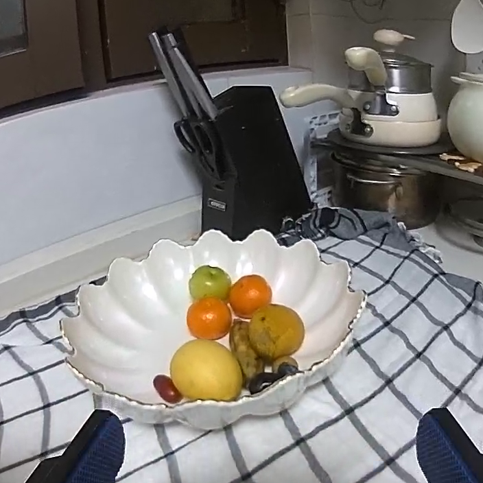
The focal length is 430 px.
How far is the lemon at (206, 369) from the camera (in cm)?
34.5
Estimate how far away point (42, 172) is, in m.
0.50
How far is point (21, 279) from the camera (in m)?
0.52
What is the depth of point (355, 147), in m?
0.63
